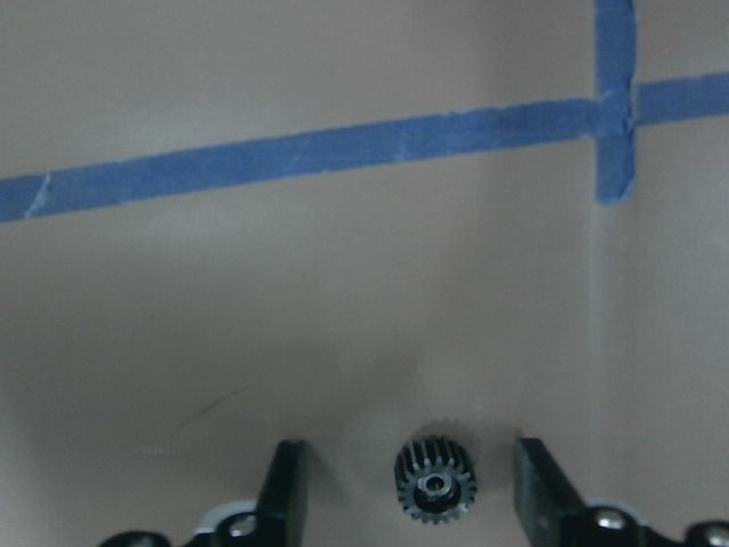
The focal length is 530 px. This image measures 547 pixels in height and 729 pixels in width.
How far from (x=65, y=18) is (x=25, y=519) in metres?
0.137

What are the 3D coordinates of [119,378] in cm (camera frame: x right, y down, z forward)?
(-6.7, 2.8, 14.2)

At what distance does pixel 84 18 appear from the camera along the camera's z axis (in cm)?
11.7

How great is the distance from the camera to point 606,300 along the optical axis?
14.0cm

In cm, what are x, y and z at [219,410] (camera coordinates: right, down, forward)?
(-4.1, 3.7, 14.6)

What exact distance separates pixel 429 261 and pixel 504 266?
19mm

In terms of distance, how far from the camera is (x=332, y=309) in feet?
0.454

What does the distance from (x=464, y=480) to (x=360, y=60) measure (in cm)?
11.1

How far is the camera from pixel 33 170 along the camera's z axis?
4.97 inches

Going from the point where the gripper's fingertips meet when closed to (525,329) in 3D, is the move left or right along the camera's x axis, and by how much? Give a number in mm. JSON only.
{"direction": "right", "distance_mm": 30}

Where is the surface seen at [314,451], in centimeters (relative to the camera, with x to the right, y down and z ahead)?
(-1.5, 5.0, 15.0)

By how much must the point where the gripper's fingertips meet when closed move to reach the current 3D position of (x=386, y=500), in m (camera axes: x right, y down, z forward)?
(-0.007, 0.009, -0.004)

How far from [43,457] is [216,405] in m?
0.052

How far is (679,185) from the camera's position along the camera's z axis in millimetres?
133

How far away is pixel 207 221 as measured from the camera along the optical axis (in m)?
0.131

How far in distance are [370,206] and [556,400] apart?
7.6cm

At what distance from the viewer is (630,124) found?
5.03 inches

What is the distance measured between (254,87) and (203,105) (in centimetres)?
1.3

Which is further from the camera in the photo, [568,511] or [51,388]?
[51,388]

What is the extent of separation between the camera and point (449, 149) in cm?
12.8

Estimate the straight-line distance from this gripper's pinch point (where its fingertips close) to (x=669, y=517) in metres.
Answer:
0.082

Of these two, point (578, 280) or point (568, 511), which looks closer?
point (568, 511)

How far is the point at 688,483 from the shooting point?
15.8 centimetres

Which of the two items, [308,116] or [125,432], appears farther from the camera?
[125,432]
